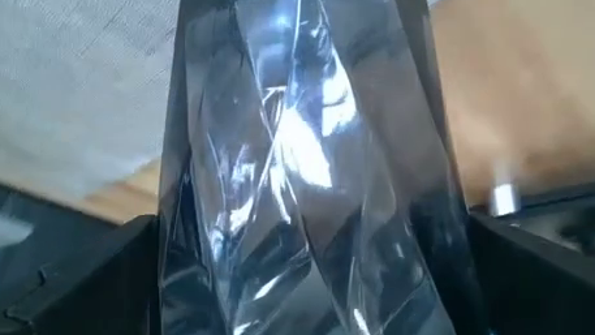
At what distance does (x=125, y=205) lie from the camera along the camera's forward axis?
0.351m

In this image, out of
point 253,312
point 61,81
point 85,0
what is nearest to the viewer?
point 253,312

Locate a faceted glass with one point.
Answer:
[301,171]

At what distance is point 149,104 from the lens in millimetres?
218

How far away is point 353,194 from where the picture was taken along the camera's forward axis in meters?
0.080

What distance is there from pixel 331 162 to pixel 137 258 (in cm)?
4.6

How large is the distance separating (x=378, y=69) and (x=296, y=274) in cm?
4.3

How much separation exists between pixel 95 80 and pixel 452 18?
0.164 metres

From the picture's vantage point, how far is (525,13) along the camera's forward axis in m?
0.154

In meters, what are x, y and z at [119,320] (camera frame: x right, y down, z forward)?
(-0.035, 0.030, 0.081)

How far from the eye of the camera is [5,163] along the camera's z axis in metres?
0.296

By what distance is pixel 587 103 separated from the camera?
19.5cm

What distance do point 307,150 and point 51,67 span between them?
17.3 cm

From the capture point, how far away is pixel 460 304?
0.083 m

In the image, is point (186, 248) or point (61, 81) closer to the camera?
point (186, 248)

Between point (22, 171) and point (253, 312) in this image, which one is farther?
point (22, 171)

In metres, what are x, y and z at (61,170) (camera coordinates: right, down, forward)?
(-0.174, 0.002, 0.300)

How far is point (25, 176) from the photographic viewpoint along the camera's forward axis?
31.5 centimetres
